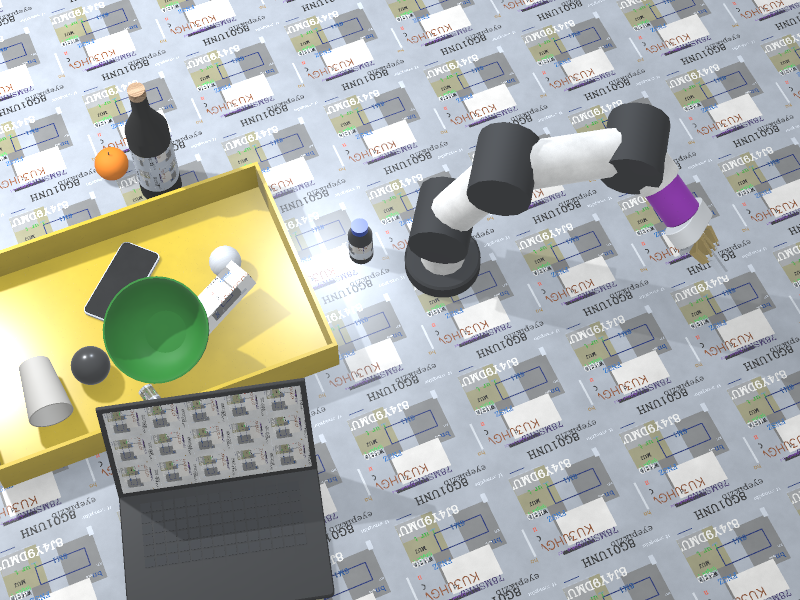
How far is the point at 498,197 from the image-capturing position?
2.548m

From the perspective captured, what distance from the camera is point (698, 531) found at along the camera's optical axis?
264.7 cm

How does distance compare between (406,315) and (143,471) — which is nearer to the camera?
(143,471)

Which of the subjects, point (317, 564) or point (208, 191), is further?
point (208, 191)

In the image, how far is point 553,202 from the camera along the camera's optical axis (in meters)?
2.949

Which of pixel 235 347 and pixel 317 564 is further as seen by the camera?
pixel 235 347

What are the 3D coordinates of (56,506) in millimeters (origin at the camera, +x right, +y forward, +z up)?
(-570, 2681, -342)

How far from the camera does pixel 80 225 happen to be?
2.850m

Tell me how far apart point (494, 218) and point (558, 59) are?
14.91 inches

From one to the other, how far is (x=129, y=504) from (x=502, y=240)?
31.88 inches

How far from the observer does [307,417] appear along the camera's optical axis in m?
2.615

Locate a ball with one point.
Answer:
(90, 365)

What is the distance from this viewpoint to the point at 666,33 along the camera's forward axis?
10.260 ft

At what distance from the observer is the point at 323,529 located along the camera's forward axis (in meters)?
2.644

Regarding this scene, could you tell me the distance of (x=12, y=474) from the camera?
8.740ft

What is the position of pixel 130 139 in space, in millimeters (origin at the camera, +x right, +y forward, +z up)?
(-466, 2796, 278)

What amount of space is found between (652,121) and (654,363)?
1.448 feet

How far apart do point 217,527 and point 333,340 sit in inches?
14.47
